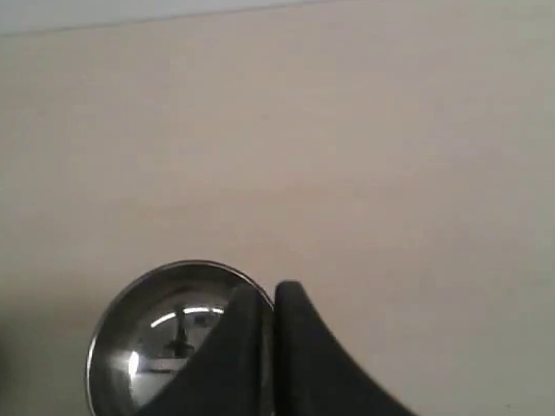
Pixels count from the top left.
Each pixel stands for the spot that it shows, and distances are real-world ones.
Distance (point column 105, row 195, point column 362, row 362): 0.28 m.
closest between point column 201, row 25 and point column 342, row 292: Point column 342, row 292.
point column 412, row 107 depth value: 0.50 m.
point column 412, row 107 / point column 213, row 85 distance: 0.20 m.
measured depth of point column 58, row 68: 0.56 m.
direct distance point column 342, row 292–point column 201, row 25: 0.34 m.
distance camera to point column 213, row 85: 0.53 m.
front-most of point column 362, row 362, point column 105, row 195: Point column 362, row 362.
